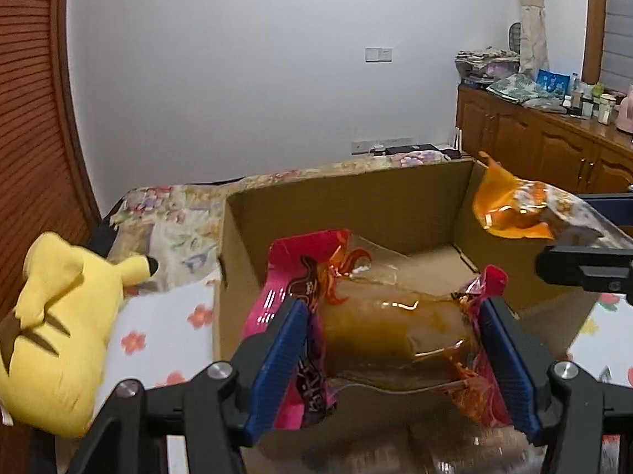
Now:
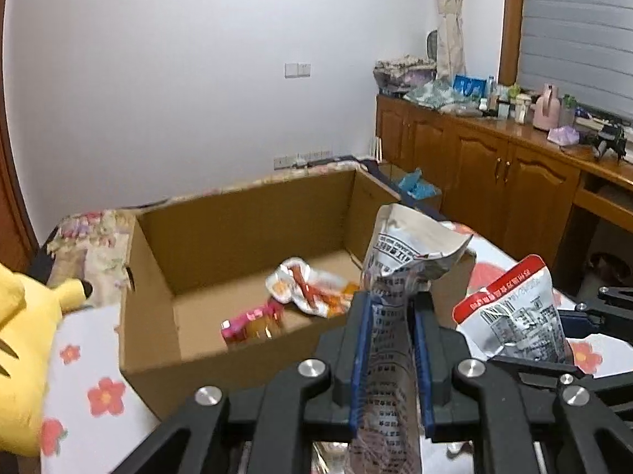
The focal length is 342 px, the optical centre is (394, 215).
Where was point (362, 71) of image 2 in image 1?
[444, 60]
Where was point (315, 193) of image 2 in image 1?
[426, 184]
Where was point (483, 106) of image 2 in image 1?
[566, 103]
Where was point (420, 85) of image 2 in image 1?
[503, 77]
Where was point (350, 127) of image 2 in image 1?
[430, 116]
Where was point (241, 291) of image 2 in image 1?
hidden
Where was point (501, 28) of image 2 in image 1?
[585, 24]
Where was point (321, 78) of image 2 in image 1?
[402, 65]
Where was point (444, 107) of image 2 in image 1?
[529, 102]
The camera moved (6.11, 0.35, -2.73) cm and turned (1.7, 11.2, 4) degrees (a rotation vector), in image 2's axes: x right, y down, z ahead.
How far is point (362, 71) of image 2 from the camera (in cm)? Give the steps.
Match in image 1: (444, 60)
Lens distortion: too large to triangulate
Estimated depth ≈ 217.4 cm
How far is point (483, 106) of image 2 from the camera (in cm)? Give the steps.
Match in image 1: (566, 103)
Lens distortion: too large to triangulate
Estimated depth ≈ 179.7 cm
